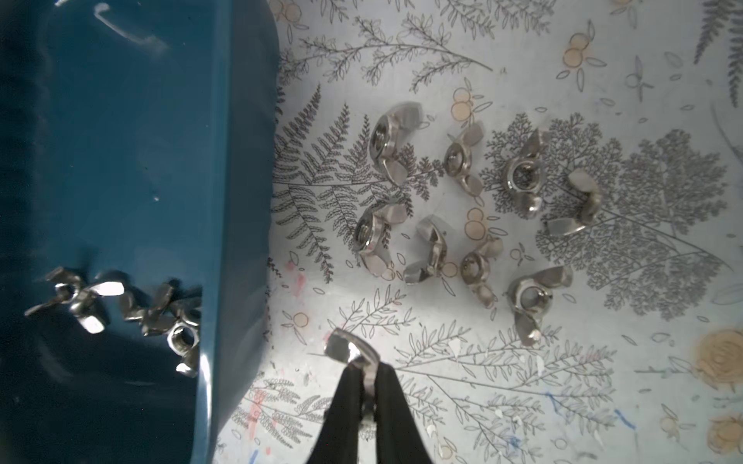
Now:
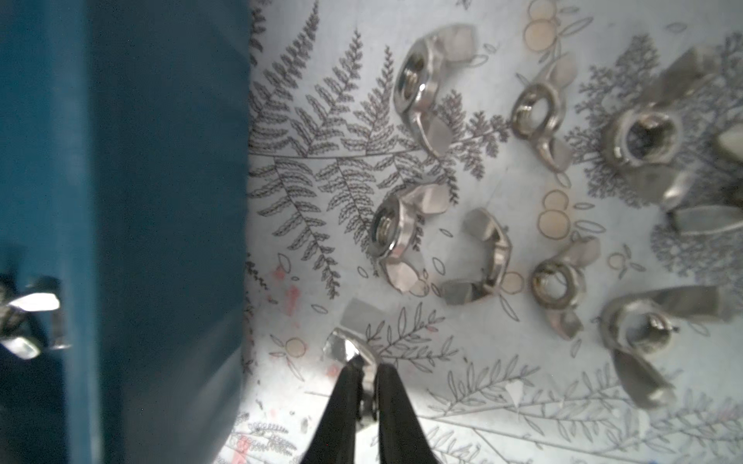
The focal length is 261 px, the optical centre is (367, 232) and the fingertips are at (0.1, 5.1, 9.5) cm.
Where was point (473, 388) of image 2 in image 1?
[427, 345]
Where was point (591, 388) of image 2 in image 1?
[504, 341]
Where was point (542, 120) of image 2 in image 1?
[460, 165]
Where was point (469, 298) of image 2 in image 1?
[419, 278]
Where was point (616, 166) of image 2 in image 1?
[510, 193]
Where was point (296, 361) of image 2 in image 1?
[301, 330]
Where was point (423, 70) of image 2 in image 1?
[386, 134]
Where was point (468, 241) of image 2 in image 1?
[419, 241]
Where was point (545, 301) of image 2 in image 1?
[468, 280]
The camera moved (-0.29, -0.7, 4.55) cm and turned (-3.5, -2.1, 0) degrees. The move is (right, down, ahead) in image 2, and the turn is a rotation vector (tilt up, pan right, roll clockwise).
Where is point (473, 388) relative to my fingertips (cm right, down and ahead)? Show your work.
Match in image 1: (427, 345)
Lens distortion: small
With the camera's turn undone = (427, 345) rotated by (3.5, 2.1, 0) degrees = (436, 327)
Shift in y = 327 − 388 = -61 px
Pixels from centre = 327 − 232 = 95 px
Depth = (focal length × move down − pixels from centre × move ahead) / shift = (261 × (-0.7) − 95 × 4.55) / (-61) = (-182.7 − 432.25) / (-61) = -614.95 / (-61) = 10.1 cm
Right of the camera ≈ 4.1 cm
Down from the camera ≈ 5.6 cm
Offset = (right, down, depth) − fingertips = (4.1, 5.6, 10.1) − (0.1, 5.1, 9.5) = (4.0, 0.5, 0.6) cm
Would closing now pinch that exact spot? maybe
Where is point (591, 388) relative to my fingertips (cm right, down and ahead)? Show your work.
Match in image 1: (504, 341)
Lens distortion: small
With the camera's turn undone = (504, 341) rotated by (3.5, 2.1, 0) degrees = (513, 325)
Shift in x = 513 − 591 = -78 px
Pixels from centre = 513 − 367 = 146 px
Depth = (focal length × move right − pixels from centre × move ahead) / shift = (261 × (-0.29) − 146 × 4.55) / (-78) = (-75.69 − 664.3) / (-78) = -739.99 / (-78) = 9.5 cm
Right of the camera ≈ 8.1 cm
Down from the camera ≈ 5.3 cm
Offset = (right, down, depth) − fingertips = (8.1, 5.3, 9.5) − (0.1, 5.1, 9.5) = (8.0, 0.2, 0.0) cm
Would closing now pinch that exact spot? no
